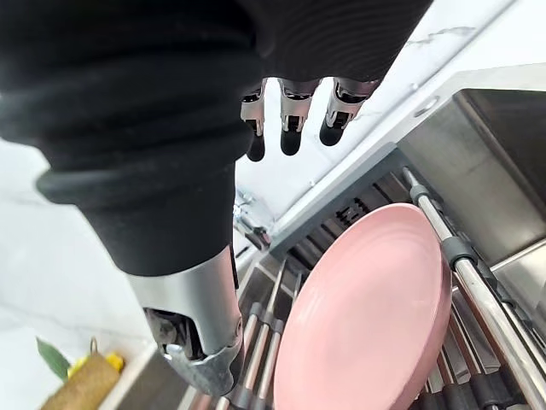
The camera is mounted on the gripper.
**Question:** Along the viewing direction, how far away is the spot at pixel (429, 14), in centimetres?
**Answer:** Around 39.2 centimetres.

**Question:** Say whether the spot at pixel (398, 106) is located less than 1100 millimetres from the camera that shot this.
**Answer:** Yes.

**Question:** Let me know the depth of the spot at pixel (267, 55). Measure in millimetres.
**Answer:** Around 61 millimetres.

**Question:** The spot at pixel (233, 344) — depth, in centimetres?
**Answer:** Around 7.6 centimetres.

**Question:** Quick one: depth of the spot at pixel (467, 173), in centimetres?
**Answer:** Around 26.1 centimetres.

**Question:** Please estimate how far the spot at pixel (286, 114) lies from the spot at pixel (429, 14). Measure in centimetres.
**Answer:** Around 40.1 centimetres.

